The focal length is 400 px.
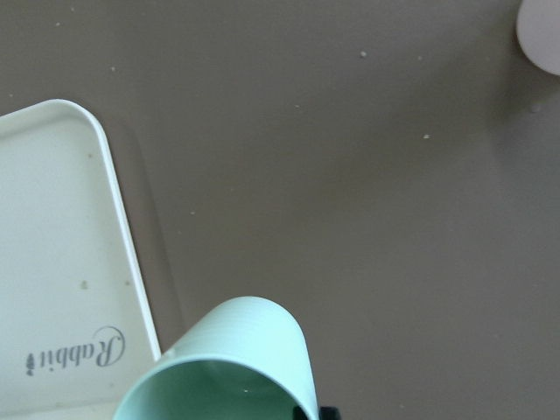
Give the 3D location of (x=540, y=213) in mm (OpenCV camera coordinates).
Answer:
(144, 3, 224)

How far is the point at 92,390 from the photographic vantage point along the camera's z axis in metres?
0.29

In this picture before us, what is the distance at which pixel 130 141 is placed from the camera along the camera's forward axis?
0.27m

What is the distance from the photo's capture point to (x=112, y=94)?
0.27 metres

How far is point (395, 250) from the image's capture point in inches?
9.49

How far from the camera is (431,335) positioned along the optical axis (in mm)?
240

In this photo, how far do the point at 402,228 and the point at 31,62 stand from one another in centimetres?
27.5

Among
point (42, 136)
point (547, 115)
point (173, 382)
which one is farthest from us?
point (42, 136)

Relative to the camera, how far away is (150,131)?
268 millimetres

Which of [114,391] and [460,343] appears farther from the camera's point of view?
[114,391]

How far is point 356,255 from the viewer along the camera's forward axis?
24.6cm

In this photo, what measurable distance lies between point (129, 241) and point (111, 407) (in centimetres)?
12.1

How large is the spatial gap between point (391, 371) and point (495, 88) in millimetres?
175

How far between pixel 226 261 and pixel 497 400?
0.18 meters

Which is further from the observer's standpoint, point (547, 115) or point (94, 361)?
point (94, 361)

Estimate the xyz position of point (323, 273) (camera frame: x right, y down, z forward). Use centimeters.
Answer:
(2.6, 4.0, 25.1)

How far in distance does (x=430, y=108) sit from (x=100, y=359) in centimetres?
27.4

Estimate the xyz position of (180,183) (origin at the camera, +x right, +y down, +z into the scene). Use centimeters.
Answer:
(-6.6, -1.7, 26.6)

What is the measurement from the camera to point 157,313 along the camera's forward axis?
0.28 metres

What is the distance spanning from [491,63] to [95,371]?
0.32 meters

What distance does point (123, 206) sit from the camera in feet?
0.90

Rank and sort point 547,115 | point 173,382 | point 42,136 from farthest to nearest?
point 42,136 > point 547,115 > point 173,382

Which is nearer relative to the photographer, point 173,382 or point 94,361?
point 173,382
